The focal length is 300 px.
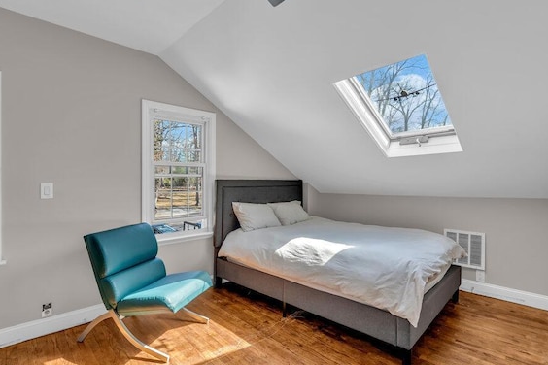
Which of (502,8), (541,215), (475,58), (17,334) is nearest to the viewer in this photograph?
(502,8)

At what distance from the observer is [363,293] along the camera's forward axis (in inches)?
85.2

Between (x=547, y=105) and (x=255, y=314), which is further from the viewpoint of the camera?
(x=255, y=314)

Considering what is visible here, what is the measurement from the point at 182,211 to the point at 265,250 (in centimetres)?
110

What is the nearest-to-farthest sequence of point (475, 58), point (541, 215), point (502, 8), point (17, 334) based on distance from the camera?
point (502, 8)
point (475, 58)
point (17, 334)
point (541, 215)

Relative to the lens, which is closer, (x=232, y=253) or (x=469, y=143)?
(x=469, y=143)

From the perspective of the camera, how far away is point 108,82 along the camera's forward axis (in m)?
2.74

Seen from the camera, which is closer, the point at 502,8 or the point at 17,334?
the point at 502,8

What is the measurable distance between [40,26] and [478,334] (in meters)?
4.33

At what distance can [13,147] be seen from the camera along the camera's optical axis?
2253mm

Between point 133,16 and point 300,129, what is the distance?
1.86m

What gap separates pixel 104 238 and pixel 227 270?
1.45m

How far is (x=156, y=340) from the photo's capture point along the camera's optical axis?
2.32 m

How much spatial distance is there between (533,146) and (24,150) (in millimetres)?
3999

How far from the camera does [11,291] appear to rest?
2.26m

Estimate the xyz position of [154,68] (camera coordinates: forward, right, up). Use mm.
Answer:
(3049, -1219, 1168)

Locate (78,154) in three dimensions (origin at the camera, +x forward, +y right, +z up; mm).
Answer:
(2560, -1686, 237)

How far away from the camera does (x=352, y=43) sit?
7.02 ft

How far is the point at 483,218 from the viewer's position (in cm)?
322

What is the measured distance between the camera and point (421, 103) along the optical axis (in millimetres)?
2746

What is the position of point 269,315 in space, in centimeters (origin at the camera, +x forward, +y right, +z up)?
(279, -4, -125)

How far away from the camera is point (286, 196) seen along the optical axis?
4.28m

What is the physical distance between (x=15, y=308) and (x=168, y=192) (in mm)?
1531
